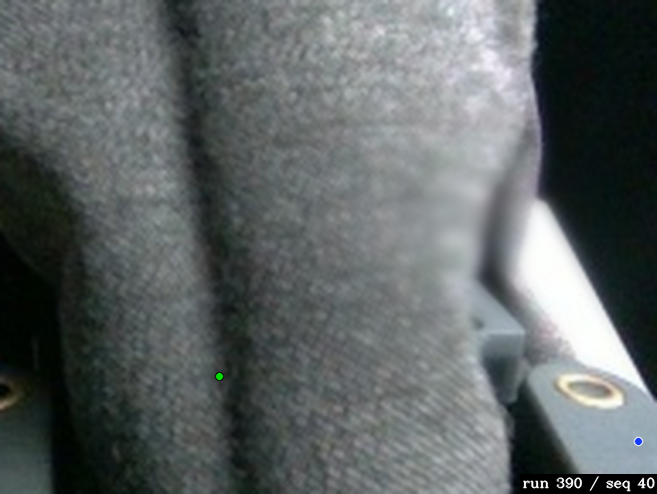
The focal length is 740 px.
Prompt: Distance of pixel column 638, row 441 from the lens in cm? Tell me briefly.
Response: It's roughly 7.4 cm from the lens.

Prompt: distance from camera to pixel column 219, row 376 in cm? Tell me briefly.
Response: I'd say 6.6 cm.

